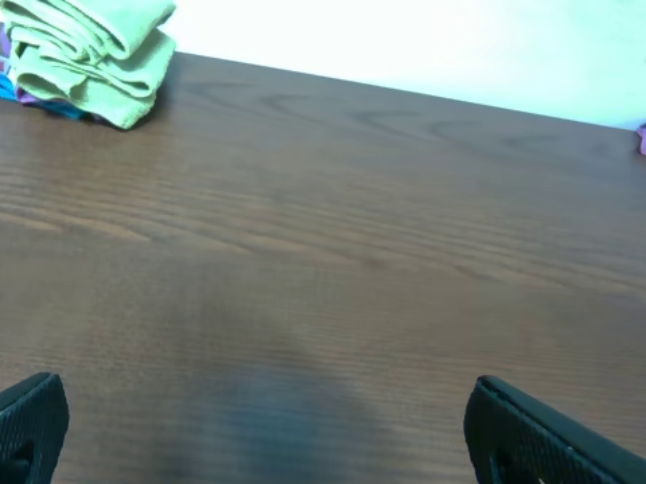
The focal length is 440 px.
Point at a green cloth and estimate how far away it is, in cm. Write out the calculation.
Location: (93, 49)
Endpoints: (12, 64), (167, 64)
Span in pixels = 167 − 12 = 155 px
Physical span ≈ 13.8 cm
Depth = focal length × physical span / span in pixels = 440 × 13.8 / 155 = 39.2 cm
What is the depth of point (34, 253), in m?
0.290
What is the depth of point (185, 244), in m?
0.321
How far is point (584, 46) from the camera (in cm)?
58.8
